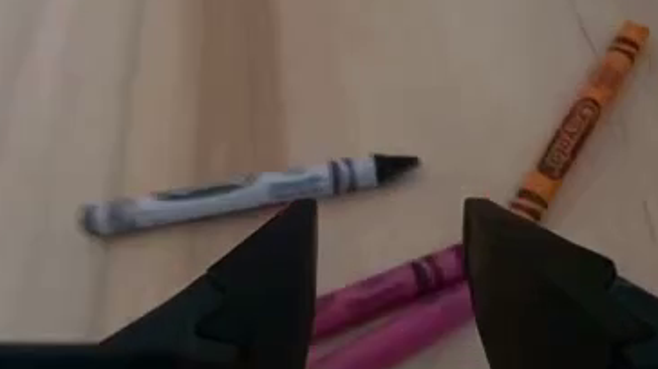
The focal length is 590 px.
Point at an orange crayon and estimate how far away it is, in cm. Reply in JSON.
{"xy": [535, 192], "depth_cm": 15.3}
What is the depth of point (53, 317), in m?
0.152
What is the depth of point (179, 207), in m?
0.162
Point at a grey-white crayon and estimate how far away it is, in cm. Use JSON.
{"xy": [342, 176], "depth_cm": 16.2}
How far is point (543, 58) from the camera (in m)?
0.184
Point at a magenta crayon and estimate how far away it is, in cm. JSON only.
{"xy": [351, 304], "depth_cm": 14.5}
